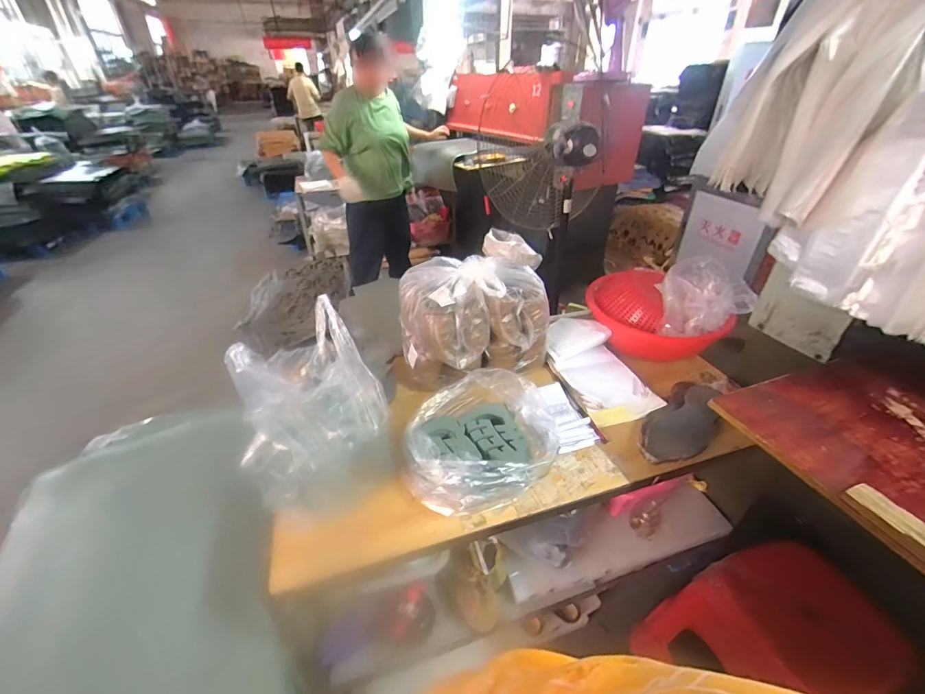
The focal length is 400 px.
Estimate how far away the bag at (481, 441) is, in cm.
86.5
